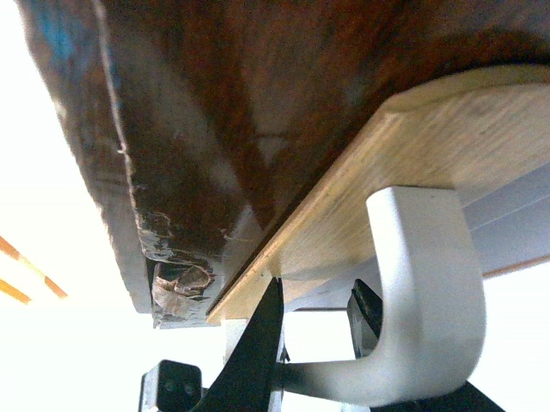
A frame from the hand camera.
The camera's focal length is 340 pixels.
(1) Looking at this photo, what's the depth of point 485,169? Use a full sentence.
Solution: Judging by eye, point 485,169 is 4.8 centimeters from the camera.
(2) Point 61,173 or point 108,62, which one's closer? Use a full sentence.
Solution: Out of point 108,62 and point 61,173, closest to the camera is point 108,62.
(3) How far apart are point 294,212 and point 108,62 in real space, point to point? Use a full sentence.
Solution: Measured in 3D, the distance from point 294,212 to point 108,62 is 4.0 centimeters.
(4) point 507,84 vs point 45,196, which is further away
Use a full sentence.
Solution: From the camera's viewpoint, the farther of point 507,84 and point 45,196 is point 45,196.
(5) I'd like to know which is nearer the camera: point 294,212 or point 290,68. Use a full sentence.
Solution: Of point 294,212 and point 290,68, the one in front from the camera's view is point 290,68.
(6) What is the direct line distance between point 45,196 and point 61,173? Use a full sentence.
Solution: Point 45,196 and point 61,173 sit about 1.3 centimeters from each other.
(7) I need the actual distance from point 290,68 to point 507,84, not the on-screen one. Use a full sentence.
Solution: The distance separating point 290,68 and point 507,84 is roughly 2.2 centimeters.
